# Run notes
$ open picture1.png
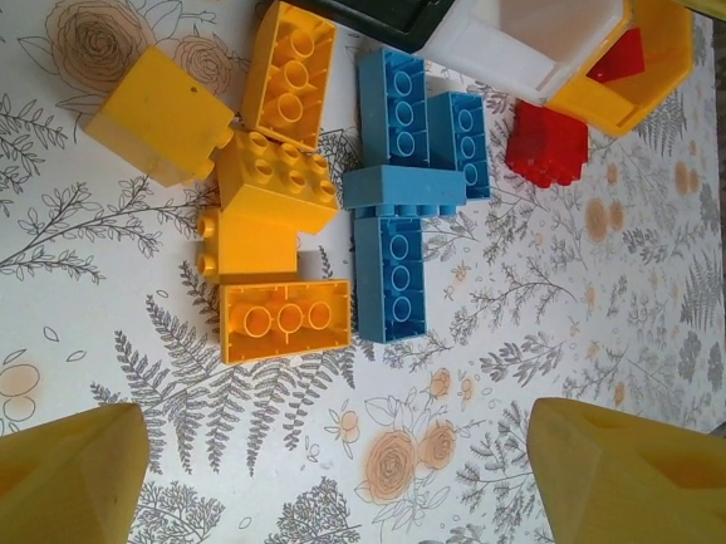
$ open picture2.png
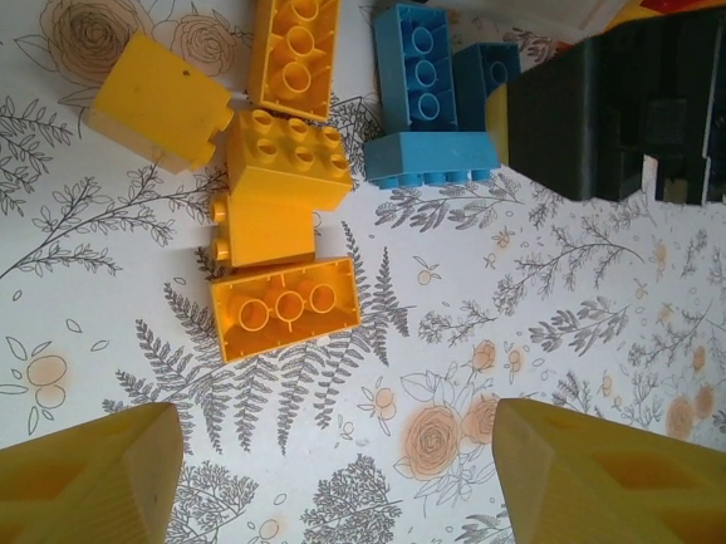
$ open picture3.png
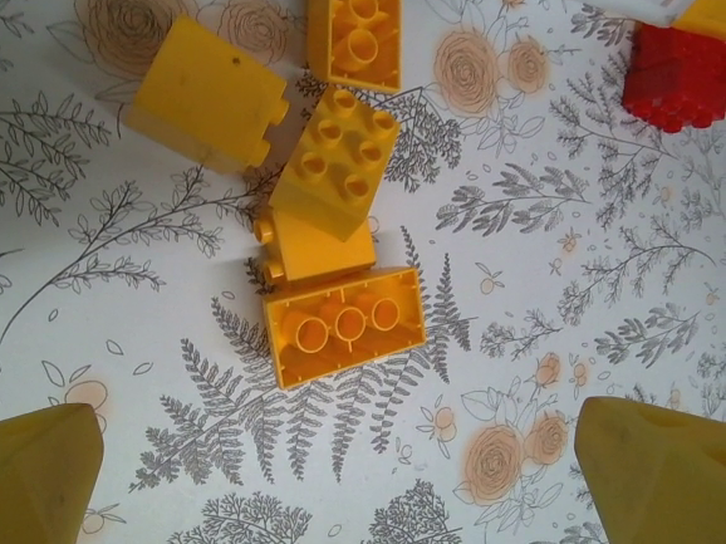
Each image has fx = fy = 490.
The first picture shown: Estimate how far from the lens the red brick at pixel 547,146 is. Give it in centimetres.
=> about 32.8 cm
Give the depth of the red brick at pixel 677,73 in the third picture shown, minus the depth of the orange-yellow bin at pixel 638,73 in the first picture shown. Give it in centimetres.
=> -8.9 cm
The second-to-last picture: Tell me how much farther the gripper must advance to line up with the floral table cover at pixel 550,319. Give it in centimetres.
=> about 19.5 cm
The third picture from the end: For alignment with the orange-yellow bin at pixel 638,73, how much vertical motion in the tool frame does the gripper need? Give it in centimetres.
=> up by 2.9 cm
